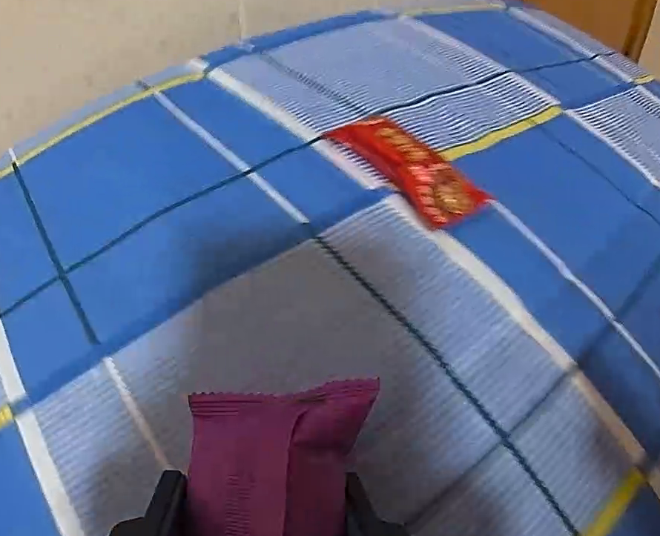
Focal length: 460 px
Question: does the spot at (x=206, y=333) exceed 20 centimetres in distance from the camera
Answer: no

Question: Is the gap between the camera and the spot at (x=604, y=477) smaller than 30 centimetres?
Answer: yes

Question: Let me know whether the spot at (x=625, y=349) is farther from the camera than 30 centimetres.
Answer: no

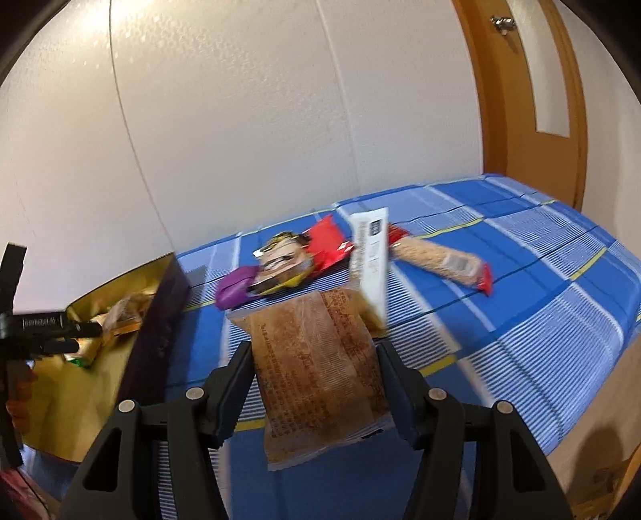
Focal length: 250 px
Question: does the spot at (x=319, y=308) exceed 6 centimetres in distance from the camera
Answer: yes

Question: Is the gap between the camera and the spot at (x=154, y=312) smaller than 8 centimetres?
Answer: no

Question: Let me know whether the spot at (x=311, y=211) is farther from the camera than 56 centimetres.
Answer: no

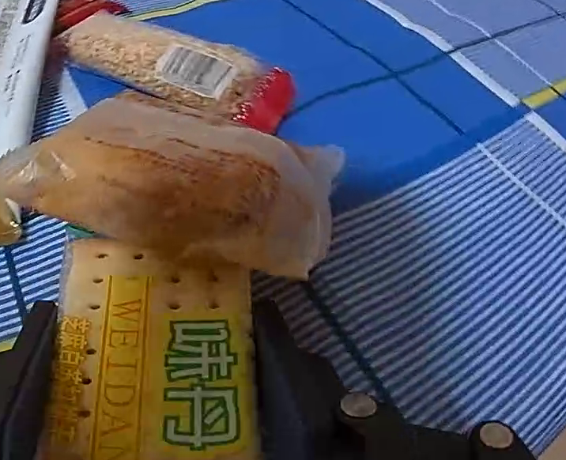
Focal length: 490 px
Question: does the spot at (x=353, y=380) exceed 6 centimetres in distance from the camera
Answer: yes

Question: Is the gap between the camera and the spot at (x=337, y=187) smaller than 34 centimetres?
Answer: yes

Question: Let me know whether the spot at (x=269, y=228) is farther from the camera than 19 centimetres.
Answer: no

